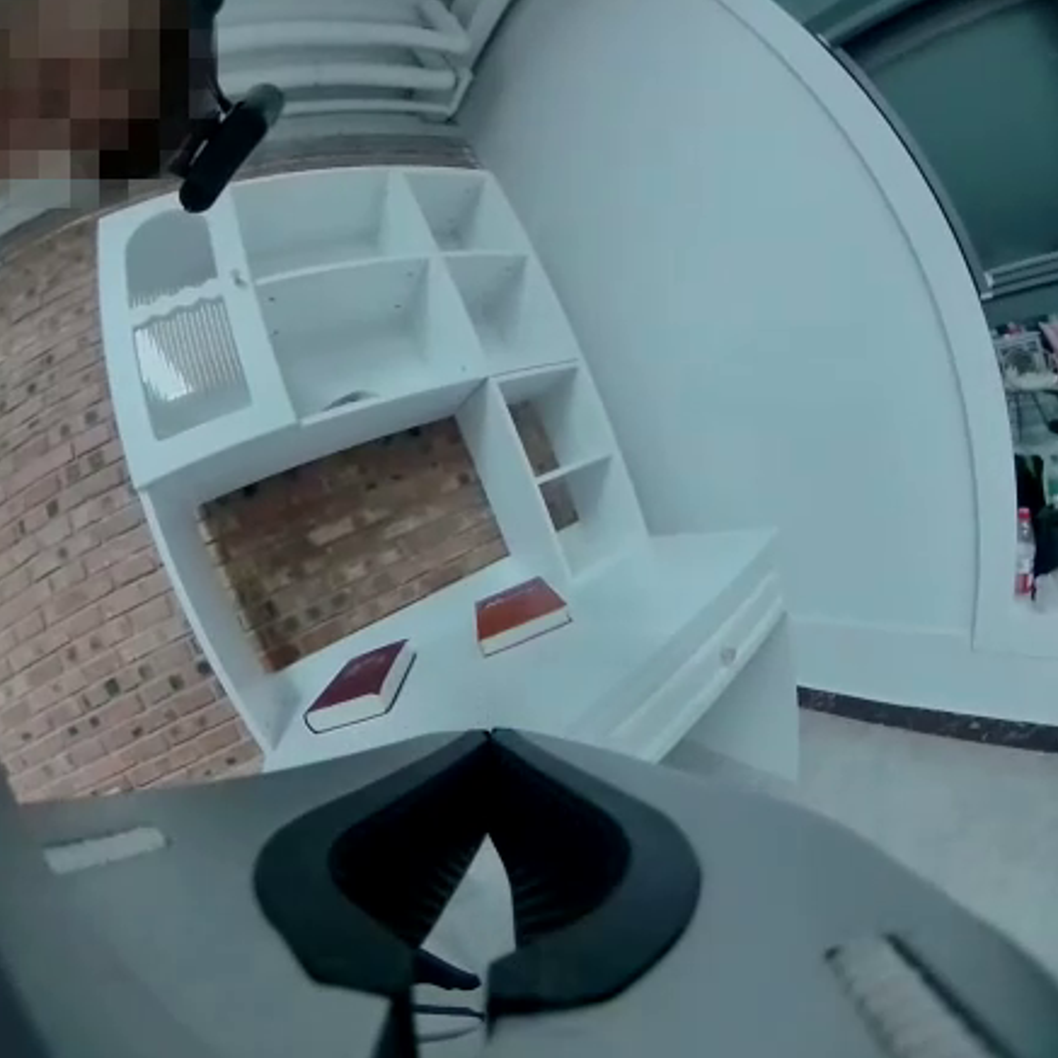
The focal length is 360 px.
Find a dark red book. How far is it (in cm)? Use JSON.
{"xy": [526, 611], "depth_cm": 67.5}
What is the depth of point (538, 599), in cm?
71.2
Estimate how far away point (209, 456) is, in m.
0.506
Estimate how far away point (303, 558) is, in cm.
85.1
